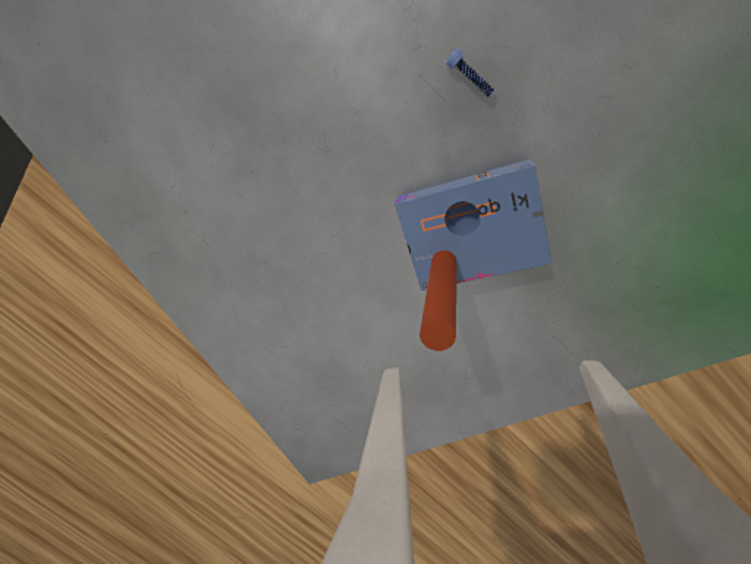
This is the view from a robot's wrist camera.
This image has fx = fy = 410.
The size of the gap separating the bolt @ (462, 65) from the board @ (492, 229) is 32 mm.
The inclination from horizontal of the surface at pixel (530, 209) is 0 degrees.
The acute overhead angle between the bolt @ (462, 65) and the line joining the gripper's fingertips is 42 degrees.
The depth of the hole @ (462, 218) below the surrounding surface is 11 mm.
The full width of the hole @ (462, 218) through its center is 17 mm.
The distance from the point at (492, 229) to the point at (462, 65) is 74 mm.
